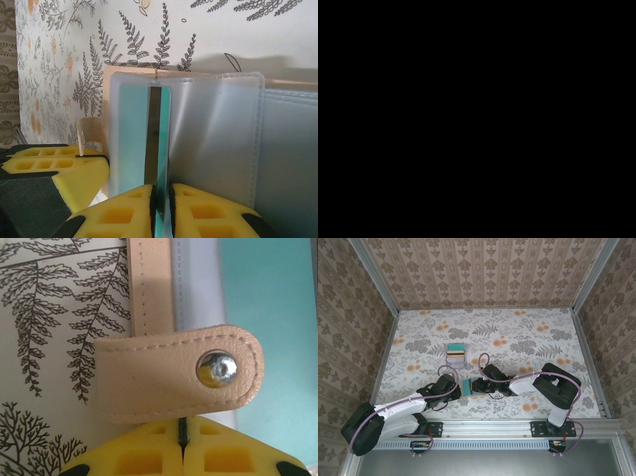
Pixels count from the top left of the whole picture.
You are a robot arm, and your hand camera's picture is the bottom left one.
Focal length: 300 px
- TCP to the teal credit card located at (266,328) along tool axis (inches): 0.8
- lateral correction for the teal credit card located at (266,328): right
